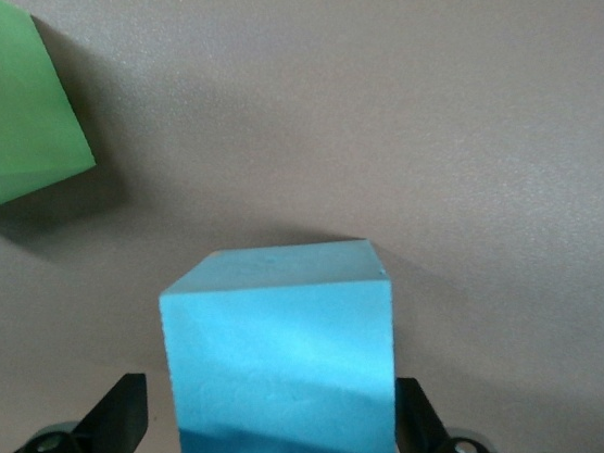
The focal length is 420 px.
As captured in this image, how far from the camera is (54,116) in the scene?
0.487 ft

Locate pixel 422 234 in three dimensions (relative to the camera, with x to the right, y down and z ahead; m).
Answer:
(0.046, 0.003, 0.162)

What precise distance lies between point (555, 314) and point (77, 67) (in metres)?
0.208

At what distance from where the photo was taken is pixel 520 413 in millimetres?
171

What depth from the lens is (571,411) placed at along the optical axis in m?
0.170

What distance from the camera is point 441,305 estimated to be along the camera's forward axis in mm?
166

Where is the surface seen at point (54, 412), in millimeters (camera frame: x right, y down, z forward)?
(-109, 82, 181)

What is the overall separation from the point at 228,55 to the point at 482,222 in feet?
0.373

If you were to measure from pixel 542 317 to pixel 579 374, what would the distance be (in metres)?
0.029

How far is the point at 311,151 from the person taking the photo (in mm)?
160

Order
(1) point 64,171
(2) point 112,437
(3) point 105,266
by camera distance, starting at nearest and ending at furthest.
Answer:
(2) point 112,437 → (1) point 64,171 → (3) point 105,266

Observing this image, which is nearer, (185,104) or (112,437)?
(112,437)

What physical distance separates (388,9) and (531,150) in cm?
7.3

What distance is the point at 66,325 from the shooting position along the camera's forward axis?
0.174 m

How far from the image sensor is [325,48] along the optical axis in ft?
0.506

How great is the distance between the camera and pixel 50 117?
146 mm

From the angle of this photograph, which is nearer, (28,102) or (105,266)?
(28,102)

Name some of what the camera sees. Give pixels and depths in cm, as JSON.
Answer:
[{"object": "sky blue block", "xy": [278, 364], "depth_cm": 11.0}, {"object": "green block", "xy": [2, 116], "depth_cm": 12.5}]
